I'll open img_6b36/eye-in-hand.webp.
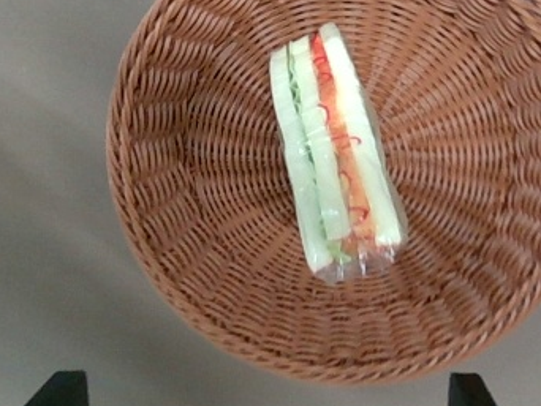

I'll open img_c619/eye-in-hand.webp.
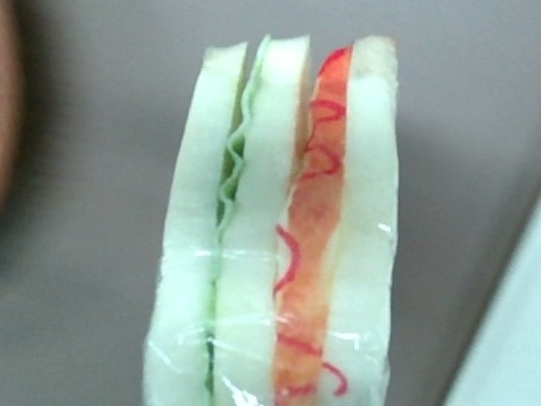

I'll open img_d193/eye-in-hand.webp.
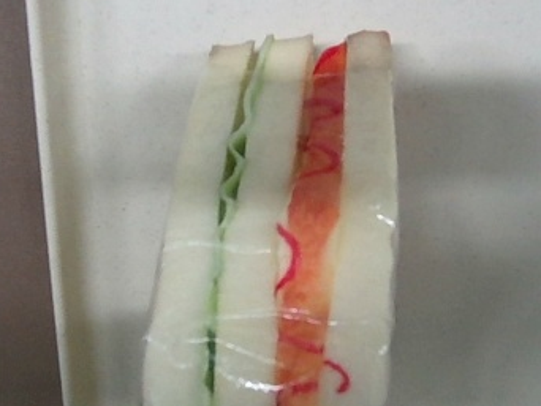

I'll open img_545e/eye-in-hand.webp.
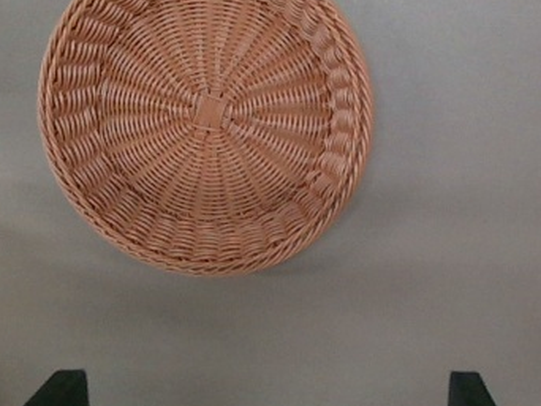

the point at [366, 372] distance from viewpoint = 644 millimeters
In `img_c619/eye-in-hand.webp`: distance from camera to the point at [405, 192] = 321 millimeters
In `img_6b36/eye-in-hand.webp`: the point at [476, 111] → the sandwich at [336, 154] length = 118 millimeters
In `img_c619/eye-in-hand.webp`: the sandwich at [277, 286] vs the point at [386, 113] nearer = the sandwich at [277, 286]
